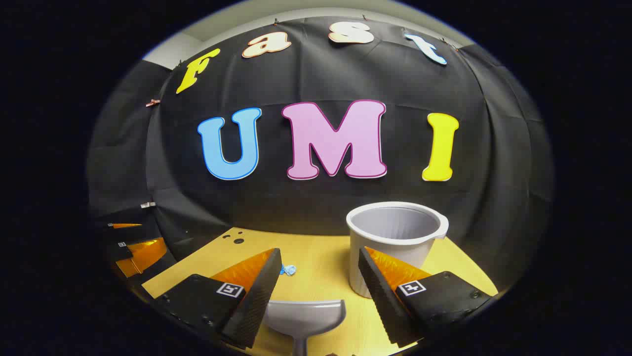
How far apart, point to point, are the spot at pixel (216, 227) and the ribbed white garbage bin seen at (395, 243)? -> approximately 0.884 meters
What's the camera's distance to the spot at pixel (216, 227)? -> approximately 0.729 meters
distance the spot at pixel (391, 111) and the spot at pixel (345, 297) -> approximately 0.674 meters
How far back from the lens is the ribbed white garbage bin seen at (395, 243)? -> approximately 0.212 meters
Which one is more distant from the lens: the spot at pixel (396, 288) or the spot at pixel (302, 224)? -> the spot at pixel (302, 224)
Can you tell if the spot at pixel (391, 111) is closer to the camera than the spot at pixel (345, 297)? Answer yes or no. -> no
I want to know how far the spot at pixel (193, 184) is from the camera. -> approximately 0.651 meters
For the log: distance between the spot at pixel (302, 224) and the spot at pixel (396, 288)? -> approximately 0.616 meters
